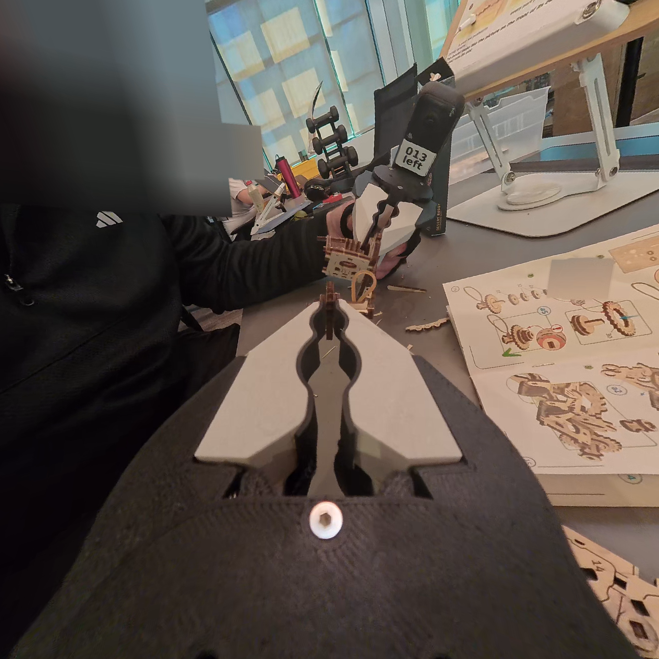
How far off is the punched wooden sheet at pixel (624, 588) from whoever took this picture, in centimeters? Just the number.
10.2
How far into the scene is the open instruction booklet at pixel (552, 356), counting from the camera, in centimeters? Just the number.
18.8
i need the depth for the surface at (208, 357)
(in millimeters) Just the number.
436
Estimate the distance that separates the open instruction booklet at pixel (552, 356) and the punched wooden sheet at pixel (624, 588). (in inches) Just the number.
4.9
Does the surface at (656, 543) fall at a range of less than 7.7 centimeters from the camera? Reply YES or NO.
NO.
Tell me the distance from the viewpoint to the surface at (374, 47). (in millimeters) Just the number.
4151
